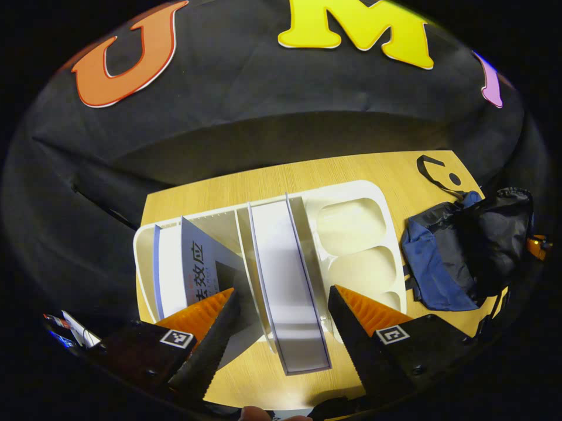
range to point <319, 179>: 43.9 cm.
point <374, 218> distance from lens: 20.2 cm.
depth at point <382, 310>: 8.9 cm.
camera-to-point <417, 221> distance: 33.7 cm.
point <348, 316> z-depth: 9.9 cm.
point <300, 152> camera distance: 43.6 cm.
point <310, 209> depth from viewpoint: 20.3 cm.
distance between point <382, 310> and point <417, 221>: 34.9 cm.
